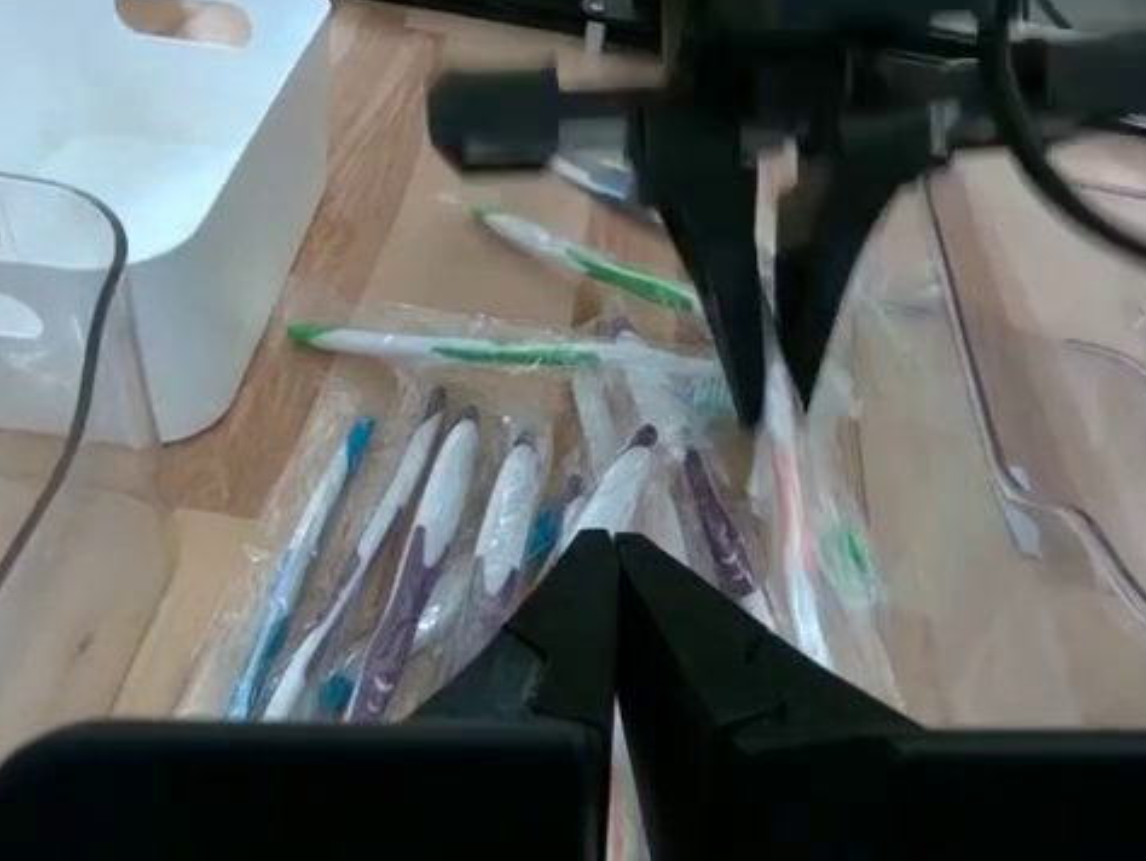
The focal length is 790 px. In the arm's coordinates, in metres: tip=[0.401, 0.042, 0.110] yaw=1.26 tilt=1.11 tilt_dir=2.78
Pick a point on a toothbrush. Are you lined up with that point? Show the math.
Toothbrush: pixel (419, 451)
Where the gripper would land if lowered vertically: (524, 827)
Gap right in the picture ≈ -0.039 m
Gap up in the picture ≈ 0.114 m
Picture right, in the arm's axes = (cos(yaw), sin(yaw)) = (cos(1.26), sin(1.26)) = (0.306, 0.952)
Picture up, in the arm's axes = (-sin(yaw), cos(yaw)) = (-0.952, 0.306)
Move = gap right × picture right + gap up × picture up = -0.039 × (0.306, 0.952) + 0.114 × (-0.952, 0.306) = (-0.120, -0.002) m
Target = tip + move = (0.401, 0.042) + (-0.120, -0.002) = (0.281, 0.040) m
Length of the move = √((-0.120)² + (-0.002)²) = 0.120 m
Lined up (within 0.02 m)? 0.120 ≥ 0.02, so no
